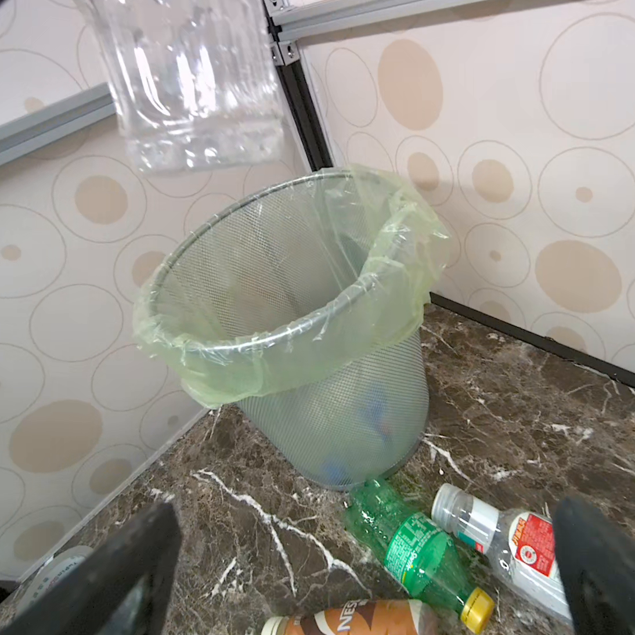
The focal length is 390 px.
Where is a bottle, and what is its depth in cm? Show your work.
Pixel: (418, 555)
Edge pixels: (397, 580), (445, 534)
Size in the image = √((445 - 397)² + (580 - 534)²) = 66 px
Physical size ≈ 5.9 cm
Depth = focal length · physical size / size in the image = 390 · 5.9 / 66 = 34.9 cm
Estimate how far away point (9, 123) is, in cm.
40.9
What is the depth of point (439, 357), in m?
0.59
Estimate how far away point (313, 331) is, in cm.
28.4
